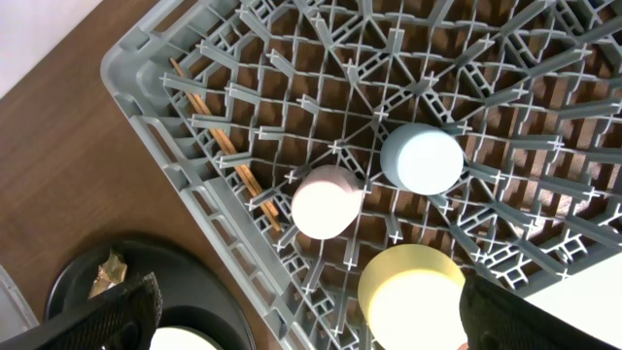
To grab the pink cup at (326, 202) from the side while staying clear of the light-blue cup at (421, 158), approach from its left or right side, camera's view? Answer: left
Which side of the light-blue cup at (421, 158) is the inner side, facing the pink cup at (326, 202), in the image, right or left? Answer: left
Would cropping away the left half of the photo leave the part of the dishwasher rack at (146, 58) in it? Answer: no
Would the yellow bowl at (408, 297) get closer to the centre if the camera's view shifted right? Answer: yes
